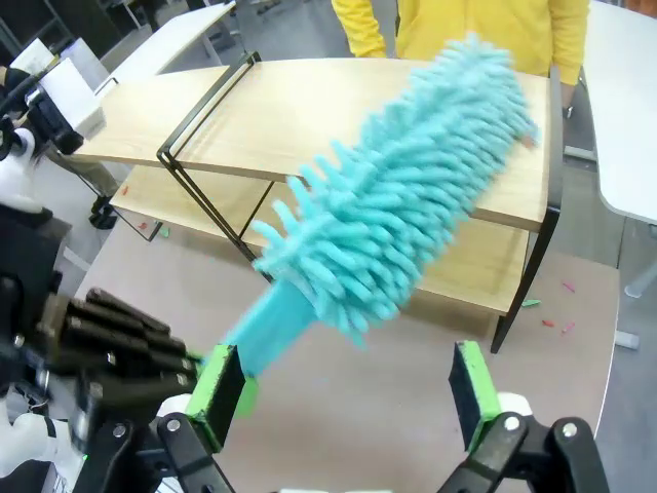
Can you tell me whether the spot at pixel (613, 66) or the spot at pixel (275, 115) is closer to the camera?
The spot at pixel (275, 115) is nearer.
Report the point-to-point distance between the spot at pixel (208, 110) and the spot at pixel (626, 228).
160.9 cm or so.
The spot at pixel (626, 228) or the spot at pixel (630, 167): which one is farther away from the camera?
The spot at pixel (626, 228) is the farther one.
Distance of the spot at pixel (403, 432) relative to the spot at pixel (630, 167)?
Around 69.6 cm, point to point.
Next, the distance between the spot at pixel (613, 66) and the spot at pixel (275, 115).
103.5 cm
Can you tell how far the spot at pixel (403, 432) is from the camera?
It's about 49.9 cm away.
